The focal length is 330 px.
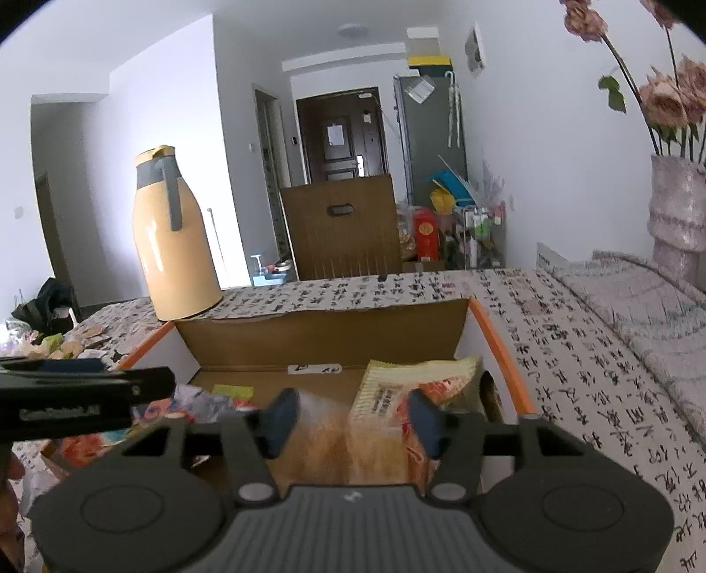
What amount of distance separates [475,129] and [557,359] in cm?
243.3

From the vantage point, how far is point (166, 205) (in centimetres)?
45.7

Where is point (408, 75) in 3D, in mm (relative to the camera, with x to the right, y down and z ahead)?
(483, -2156, 2299)

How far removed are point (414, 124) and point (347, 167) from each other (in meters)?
2.050

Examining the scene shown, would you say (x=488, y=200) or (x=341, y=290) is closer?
(x=341, y=290)

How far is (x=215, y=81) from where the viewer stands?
204.1 centimetres

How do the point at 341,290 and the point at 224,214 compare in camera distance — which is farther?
the point at 224,214

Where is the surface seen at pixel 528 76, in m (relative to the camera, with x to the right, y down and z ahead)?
(0.743, -1.032, 0.962)

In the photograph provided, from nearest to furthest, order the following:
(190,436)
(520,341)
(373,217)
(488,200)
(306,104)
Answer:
(190,436), (520,341), (373,217), (488,200), (306,104)

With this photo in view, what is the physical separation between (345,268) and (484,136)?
160.0 cm

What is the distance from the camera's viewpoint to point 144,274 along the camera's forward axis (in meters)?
0.510

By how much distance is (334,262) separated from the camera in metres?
1.131

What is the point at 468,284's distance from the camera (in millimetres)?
512

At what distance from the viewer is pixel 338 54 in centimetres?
335.2

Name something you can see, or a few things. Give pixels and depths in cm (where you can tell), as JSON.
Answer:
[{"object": "yellow packet", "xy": [419, 379], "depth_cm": 25.1}, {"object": "blurred tan snack packet", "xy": [353, 445]}]

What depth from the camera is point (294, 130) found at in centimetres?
403.3

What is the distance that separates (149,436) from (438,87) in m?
3.135

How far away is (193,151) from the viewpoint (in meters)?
2.340
